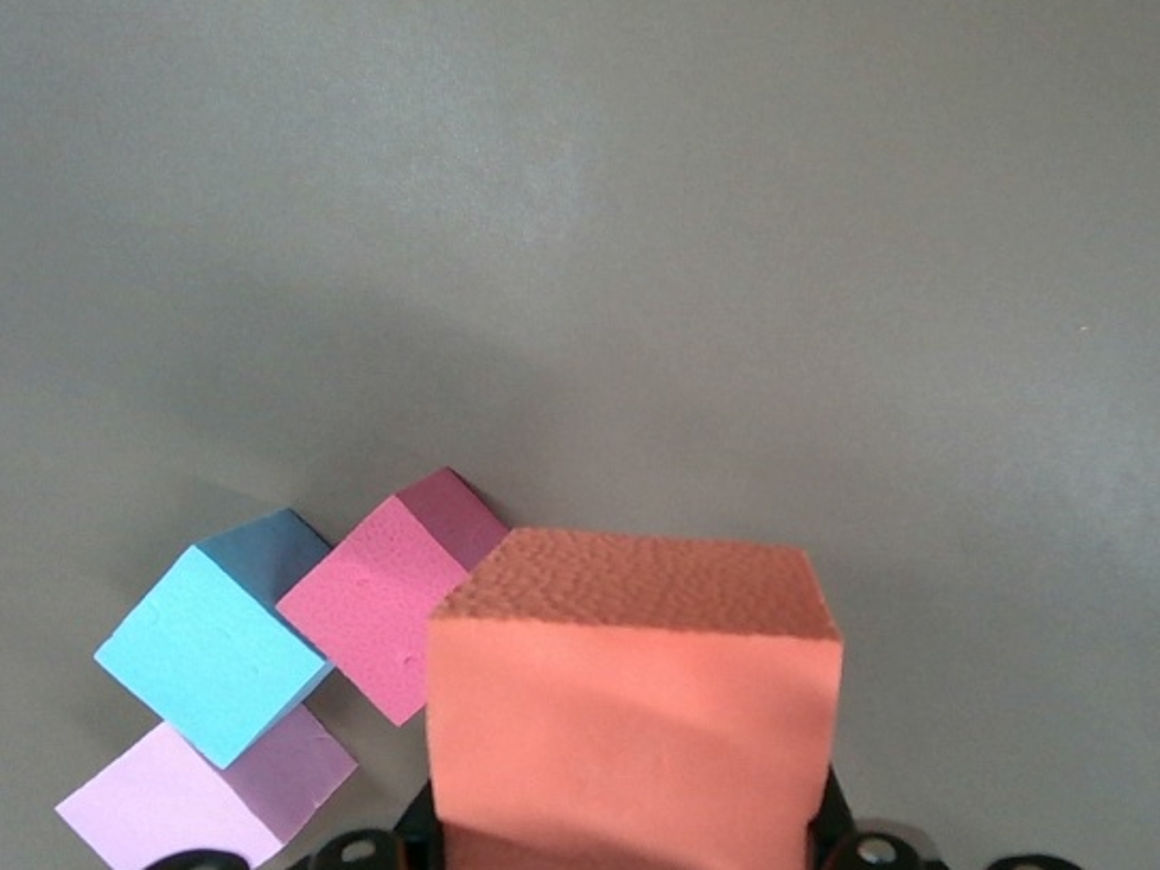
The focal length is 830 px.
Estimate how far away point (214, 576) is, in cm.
27.7
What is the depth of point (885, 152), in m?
0.30
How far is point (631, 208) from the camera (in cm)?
30.8
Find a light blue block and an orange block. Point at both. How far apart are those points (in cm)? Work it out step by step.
Light blue block: at (206, 650), depth: about 28.3 cm
Orange block: at (633, 689), depth: about 11.5 cm
Gap in the image plane: about 16.1 cm
Depth gap = 28.3 - 11.5 = 16.8 cm
Total distance = sqrt(gap in the image plane^2 + depth gap^2) = sqrt(16.1^2 + 16.8^2) = 23.3 cm
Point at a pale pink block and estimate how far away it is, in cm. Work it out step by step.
Pixel: (159, 802)
Edges: (158, 726), (264, 860)
Span in the image = sqrt((264 - 158)^2 + (860 - 726)^2) = 171 px
Physical span: about 6.2 cm
Depth = focal length * physical span / span in the image = 830 * 6.2 / 171 = 30.1 cm
